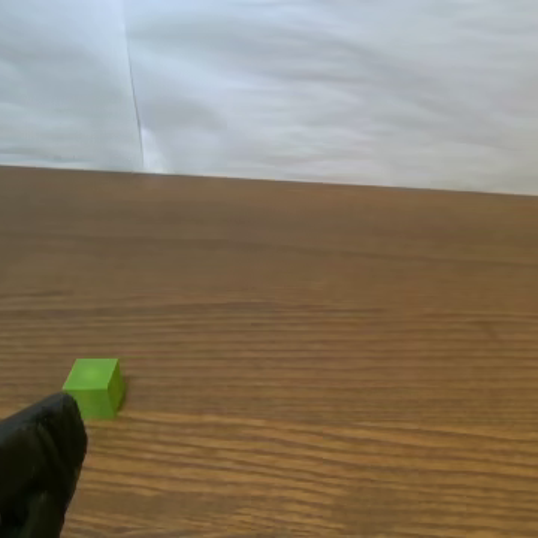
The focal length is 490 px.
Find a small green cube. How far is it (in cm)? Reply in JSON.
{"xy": [94, 381], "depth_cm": 29.3}
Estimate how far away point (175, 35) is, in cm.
54.6
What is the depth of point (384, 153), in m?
0.618
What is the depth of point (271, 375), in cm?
34.3
